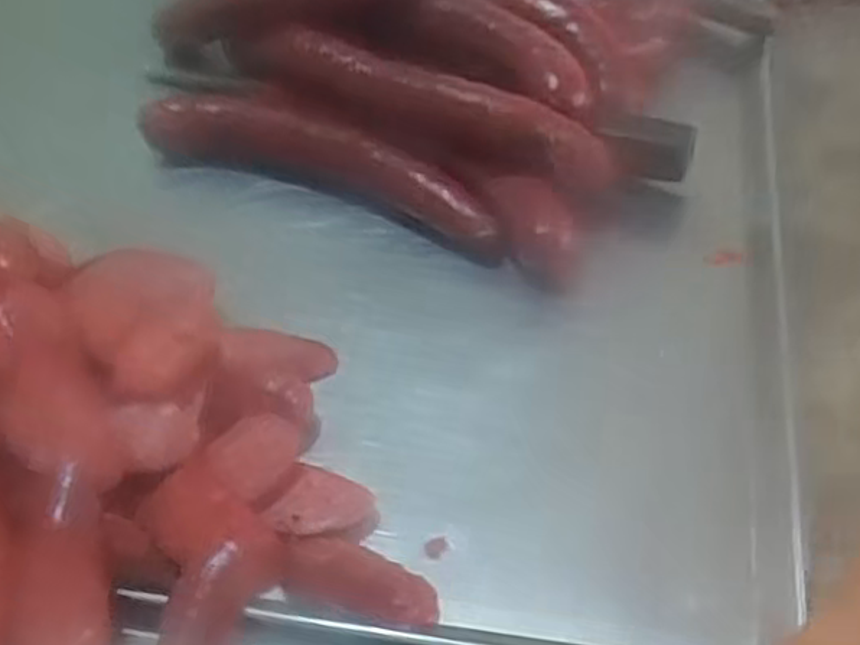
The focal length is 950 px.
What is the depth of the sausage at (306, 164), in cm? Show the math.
Endpoints: (140, 113), (494, 226)
True size ≈ 23.2 cm
Size in pixels = √((494 - 140)² + (226 - 113)²) = 372 px
Distance = focal length · true size / size in pixels = 950 · 23.2 / 372 = 59.2 cm
